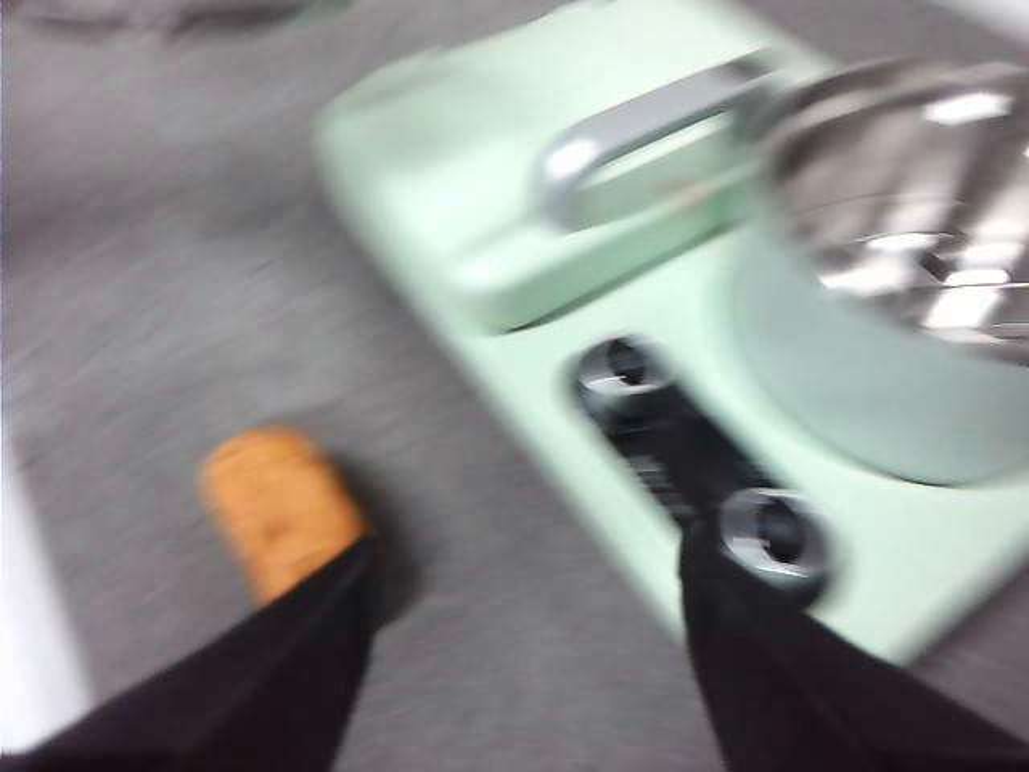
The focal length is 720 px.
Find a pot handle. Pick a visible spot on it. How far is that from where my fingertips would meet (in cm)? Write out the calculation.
Where the fingertips would meet: pixel (533, 557), depth ≈ 12.3 cm
Pot handle: pixel (627, 127), depth ≈ 30.2 cm
Ahead = object depth - fingertip depth = 30.2 - 12.3 = 17.9 cm
Right of the fingertips ≈ 4.1 cm
Down from the fingertips ≈ -13.6 cm
Distance = sqrt(ahead^2 + right^2 + down^2) = sqrt(17.9^2 + 4.1^2 + (-13.6)^2) = 22.9 cm
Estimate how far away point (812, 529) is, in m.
0.256
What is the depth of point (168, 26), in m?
0.574
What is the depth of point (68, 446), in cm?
35.8
